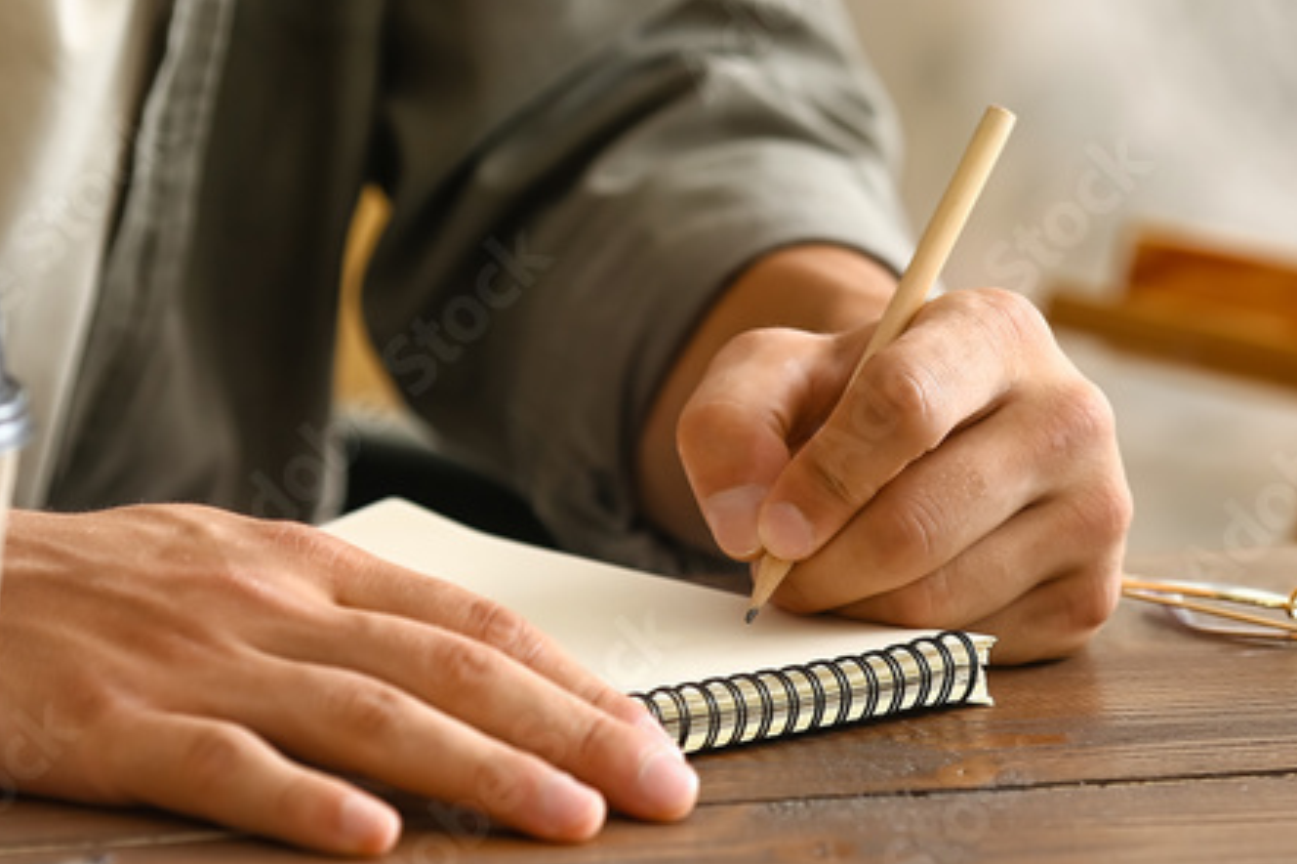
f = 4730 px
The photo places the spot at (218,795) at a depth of 3.6 feet.
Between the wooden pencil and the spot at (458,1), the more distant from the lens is the spot at (458,1).
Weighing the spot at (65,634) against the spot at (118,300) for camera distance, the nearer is the spot at (65,634).
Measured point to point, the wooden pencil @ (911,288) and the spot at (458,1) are 1.3 feet apart.
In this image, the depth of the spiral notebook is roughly 4.0 feet.
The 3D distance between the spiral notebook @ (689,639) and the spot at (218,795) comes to 0.5 feet.
